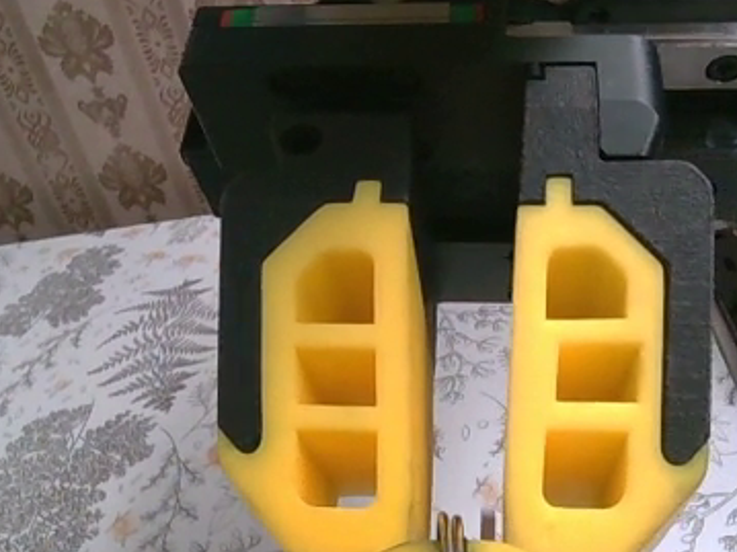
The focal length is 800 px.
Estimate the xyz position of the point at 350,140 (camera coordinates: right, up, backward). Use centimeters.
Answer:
(-0.2, 2.0, -11.7)

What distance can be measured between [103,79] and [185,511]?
451 millimetres

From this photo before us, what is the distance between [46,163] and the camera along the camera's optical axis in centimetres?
80.2

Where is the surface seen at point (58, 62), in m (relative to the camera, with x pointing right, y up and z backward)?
(-0.276, 0.191, -0.742)

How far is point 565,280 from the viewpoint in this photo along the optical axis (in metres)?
0.109

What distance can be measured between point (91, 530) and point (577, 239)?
0.417 meters

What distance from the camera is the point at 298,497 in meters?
0.103

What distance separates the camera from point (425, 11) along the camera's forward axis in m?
0.123

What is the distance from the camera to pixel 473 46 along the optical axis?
0.116 metres

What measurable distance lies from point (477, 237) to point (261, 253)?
52mm

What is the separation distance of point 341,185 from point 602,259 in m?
0.037

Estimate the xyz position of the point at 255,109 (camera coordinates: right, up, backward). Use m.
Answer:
(-0.017, 0.026, -0.126)

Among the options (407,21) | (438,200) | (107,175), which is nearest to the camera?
(407,21)

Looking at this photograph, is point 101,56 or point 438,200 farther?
point 101,56

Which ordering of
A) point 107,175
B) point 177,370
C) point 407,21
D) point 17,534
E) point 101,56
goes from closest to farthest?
point 407,21 < point 17,534 < point 177,370 < point 101,56 < point 107,175

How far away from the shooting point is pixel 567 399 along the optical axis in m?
0.110

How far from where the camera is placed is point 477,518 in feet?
1.305

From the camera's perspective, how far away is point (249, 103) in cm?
12.4

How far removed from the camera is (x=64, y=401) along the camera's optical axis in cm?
55.7

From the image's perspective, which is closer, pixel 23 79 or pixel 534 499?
pixel 534 499

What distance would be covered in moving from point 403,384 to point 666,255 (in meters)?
0.038

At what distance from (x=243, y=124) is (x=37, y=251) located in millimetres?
692

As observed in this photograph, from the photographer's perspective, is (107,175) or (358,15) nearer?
(358,15)
